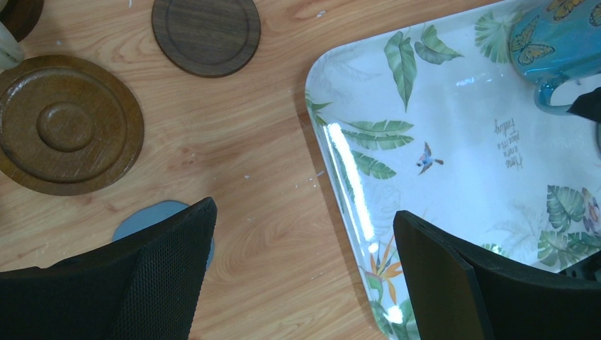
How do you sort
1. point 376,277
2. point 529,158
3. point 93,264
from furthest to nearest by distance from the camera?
1. point 529,158
2. point 376,277
3. point 93,264

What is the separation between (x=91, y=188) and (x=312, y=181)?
0.614 ft

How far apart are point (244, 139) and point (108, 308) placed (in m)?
0.220

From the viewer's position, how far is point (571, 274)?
369 millimetres

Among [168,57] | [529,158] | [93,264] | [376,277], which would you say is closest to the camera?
[93,264]

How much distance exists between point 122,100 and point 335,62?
0.615 ft

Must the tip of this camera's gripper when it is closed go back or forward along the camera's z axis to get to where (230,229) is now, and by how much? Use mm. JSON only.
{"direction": "forward", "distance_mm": 133}

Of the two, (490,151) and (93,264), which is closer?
(93,264)

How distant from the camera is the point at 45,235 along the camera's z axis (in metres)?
0.248

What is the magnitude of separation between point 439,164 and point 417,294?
23.4 centimetres

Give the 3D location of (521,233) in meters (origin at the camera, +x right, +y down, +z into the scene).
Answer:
(0.249, 0.070, 0.350)

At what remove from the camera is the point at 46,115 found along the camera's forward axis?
0.775 ft

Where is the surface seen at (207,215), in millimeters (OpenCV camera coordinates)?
(-44, 19, 135)

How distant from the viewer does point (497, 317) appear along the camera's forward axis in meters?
0.068

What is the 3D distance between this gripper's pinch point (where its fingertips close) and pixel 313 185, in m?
0.149

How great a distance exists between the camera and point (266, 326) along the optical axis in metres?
0.295

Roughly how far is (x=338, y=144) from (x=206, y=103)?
12.7 centimetres

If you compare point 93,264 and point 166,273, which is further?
point 166,273

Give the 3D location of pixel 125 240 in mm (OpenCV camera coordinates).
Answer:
(-56, 21, 94)

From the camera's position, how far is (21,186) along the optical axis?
0.794ft

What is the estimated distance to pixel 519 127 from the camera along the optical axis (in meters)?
0.339

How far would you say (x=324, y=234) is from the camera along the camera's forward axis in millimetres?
303

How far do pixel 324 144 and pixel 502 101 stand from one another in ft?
0.687

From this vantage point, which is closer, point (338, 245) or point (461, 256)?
point (461, 256)

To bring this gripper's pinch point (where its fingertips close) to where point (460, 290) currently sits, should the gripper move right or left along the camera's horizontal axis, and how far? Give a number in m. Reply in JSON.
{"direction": "right", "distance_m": 0.043}

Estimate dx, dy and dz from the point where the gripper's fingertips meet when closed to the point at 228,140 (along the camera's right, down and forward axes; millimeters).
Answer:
(-69, -48, 127)

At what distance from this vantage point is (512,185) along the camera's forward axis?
34.2 centimetres
